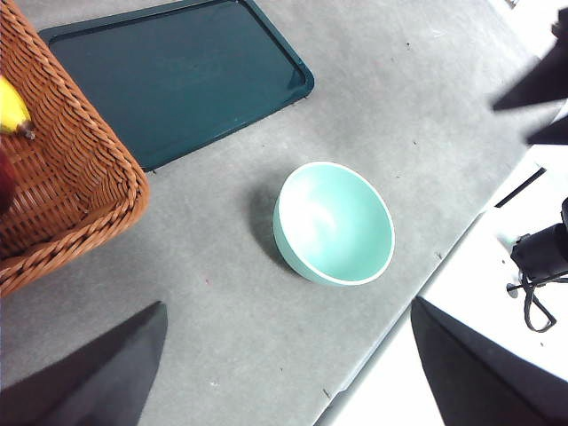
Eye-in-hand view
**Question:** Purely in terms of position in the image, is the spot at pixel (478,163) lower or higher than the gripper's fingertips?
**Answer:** higher

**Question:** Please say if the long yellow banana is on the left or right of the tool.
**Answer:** left

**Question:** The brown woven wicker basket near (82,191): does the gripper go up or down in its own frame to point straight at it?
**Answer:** down

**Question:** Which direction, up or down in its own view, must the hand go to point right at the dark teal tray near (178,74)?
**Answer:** up

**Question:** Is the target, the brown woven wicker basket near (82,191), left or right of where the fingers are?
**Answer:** left

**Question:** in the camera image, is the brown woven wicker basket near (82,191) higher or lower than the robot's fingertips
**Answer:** higher

